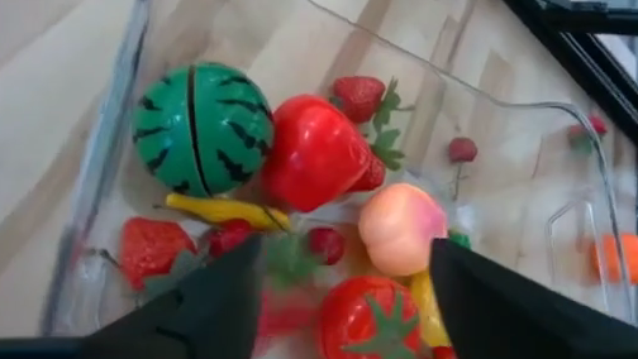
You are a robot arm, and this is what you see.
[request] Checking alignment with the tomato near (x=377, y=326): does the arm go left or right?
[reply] Right.
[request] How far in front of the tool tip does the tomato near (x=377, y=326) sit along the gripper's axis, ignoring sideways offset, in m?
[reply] 0.061 m.
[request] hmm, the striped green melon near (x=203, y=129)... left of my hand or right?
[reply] Left.
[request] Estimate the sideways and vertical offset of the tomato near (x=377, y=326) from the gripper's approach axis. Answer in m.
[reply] Right by 0.021 m / down by 0.073 m.
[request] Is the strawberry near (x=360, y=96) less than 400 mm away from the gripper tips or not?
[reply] Yes.
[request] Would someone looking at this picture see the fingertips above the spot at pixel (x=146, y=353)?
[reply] Yes.
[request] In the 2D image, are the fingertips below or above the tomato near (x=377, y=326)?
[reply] Above.
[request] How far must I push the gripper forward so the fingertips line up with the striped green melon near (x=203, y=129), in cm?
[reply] 6.6 cm.
